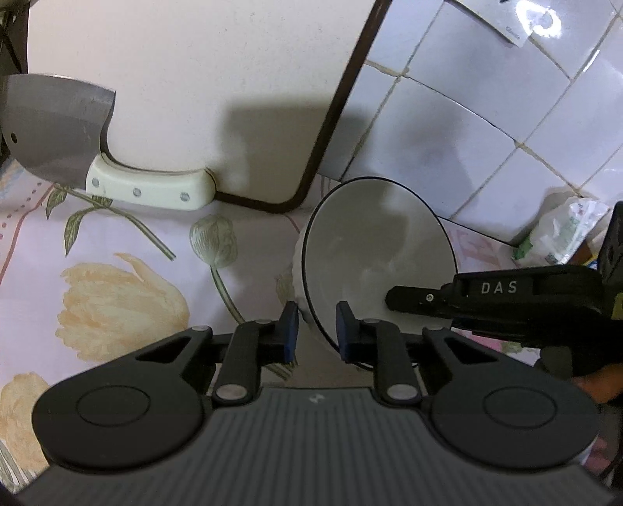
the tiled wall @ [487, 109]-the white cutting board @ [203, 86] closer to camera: The white cutting board
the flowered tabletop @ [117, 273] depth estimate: 0.165 m
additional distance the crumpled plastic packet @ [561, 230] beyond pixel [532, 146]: 0.050 m
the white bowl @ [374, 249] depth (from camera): 0.185 m
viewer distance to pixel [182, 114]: 0.169 m
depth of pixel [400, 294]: 0.174 m
